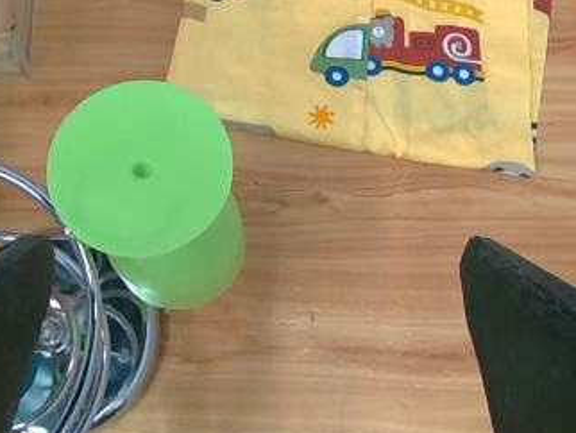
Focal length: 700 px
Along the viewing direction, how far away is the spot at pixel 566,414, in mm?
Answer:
approximately 99mm
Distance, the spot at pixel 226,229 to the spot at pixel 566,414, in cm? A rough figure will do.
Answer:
approximately 27cm
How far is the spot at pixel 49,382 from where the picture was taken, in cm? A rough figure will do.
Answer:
approximately 48cm
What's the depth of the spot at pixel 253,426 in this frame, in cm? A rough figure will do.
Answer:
approximately 50cm
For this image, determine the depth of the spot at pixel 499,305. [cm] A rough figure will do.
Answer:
approximately 13cm
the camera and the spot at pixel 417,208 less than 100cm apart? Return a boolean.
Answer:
true
